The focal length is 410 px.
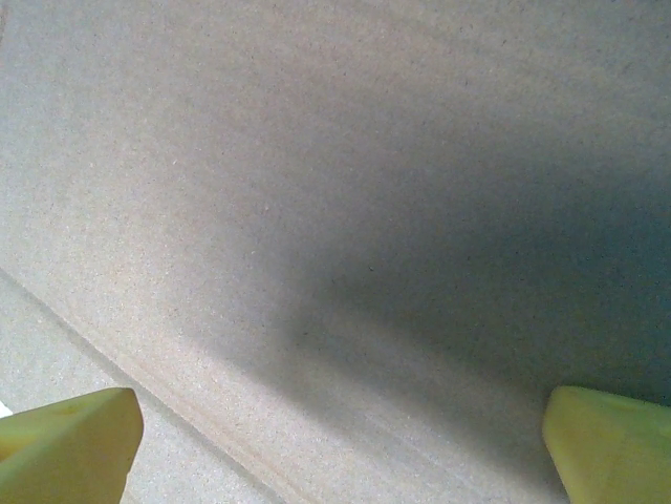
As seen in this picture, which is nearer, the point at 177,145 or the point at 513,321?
the point at 513,321

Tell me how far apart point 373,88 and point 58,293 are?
139mm

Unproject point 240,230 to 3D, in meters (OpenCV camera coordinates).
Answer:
(-0.029, -0.008, 0.121)

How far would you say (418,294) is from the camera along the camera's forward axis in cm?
10.3

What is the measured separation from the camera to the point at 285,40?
0.11 metres

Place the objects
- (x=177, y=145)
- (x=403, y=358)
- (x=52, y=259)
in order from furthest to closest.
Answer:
(x=52, y=259), (x=177, y=145), (x=403, y=358)

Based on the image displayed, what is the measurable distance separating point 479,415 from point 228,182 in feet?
0.31

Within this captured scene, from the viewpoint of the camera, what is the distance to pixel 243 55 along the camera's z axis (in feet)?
0.38

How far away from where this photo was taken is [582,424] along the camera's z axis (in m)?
0.08

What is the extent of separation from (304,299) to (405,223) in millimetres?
35

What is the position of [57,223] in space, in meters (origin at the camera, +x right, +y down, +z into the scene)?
(-0.105, -0.012, 0.152)

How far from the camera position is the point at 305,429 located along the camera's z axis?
11.9 cm

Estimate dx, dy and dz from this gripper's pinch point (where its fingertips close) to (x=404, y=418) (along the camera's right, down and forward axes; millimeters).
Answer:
(16, 8, 14)

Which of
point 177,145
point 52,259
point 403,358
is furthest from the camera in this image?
point 52,259

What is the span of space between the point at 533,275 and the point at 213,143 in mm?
95

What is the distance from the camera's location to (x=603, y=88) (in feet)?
0.28

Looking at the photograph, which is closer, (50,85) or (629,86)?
(629,86)

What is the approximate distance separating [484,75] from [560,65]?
0.01 metres

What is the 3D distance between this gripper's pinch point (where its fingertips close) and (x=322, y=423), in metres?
0.03

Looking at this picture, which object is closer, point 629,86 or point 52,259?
point 629,86

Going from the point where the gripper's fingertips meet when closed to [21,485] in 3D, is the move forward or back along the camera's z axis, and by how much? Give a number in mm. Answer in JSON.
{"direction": "back", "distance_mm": 33}

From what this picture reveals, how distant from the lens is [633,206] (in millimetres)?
85

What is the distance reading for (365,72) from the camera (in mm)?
103

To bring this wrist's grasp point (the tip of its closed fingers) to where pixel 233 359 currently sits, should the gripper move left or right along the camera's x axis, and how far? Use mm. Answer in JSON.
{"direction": "left", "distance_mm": 33}

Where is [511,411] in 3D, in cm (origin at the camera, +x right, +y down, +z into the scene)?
(4.1, 3.7, 9.7)

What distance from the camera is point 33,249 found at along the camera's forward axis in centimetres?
15.9

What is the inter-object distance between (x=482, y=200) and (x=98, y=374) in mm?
146
